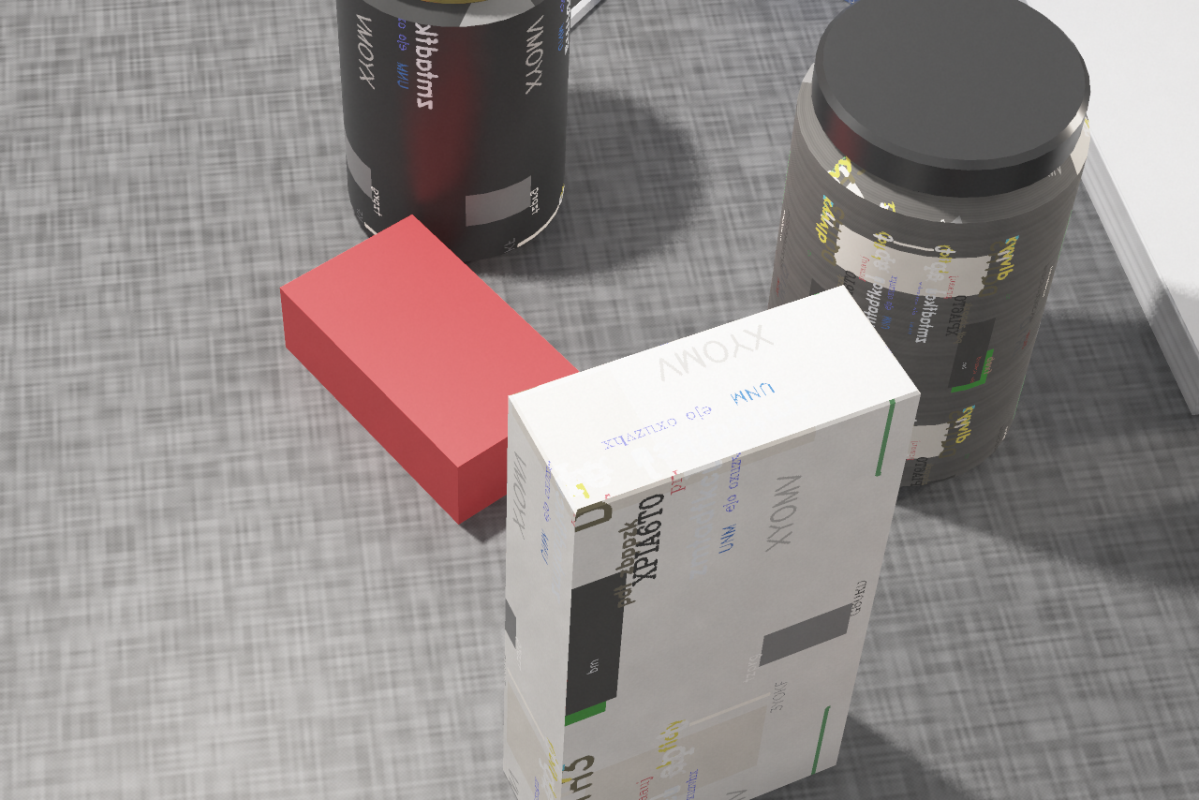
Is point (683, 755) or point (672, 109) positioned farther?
point (672, 109)

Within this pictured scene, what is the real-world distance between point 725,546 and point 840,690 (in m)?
0.11

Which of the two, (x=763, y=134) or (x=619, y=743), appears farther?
(x=763, y=134)

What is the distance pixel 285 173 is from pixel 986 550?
0.29 m

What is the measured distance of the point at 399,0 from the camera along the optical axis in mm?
736

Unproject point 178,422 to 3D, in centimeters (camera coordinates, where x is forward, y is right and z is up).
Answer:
(77.6, -14.1, -0.7)

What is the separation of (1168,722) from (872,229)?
18.2 centimetres

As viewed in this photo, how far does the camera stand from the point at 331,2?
913 mm

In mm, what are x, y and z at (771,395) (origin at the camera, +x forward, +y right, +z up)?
(561, 42, 1)

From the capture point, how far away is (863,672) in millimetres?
723

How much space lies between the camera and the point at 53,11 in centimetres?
90.4

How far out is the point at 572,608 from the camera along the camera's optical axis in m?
0.57

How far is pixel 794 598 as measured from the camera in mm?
612

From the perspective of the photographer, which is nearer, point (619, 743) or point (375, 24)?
point (619, 743)

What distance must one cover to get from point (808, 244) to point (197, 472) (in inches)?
8.53

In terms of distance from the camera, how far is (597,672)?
0.59 metres

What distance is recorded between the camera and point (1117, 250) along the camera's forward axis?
2.755ft
